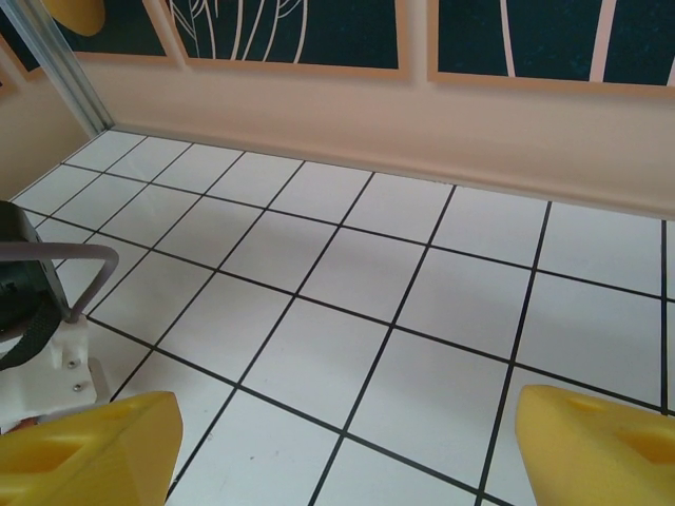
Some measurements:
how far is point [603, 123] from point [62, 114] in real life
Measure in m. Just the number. 0.806
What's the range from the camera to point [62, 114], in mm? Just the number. 714
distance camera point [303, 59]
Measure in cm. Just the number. 48.9
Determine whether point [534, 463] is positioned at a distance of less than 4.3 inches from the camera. Yes
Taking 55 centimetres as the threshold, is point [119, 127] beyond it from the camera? Yes
